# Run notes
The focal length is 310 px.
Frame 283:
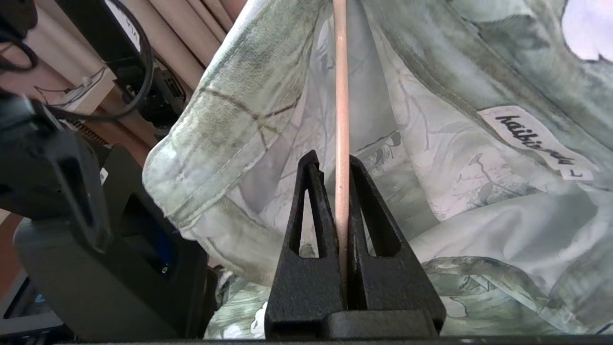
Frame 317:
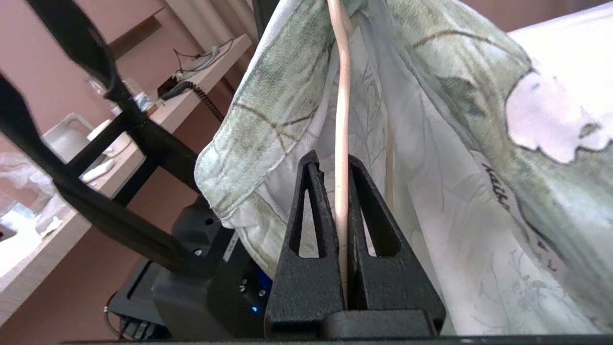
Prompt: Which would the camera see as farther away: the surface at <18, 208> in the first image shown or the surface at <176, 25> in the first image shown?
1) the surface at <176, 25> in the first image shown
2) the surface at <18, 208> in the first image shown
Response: 1

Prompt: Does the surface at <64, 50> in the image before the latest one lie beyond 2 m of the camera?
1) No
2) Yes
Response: 1

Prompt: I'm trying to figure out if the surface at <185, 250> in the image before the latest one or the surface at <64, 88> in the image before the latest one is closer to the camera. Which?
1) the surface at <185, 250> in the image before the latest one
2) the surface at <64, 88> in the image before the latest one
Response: 1

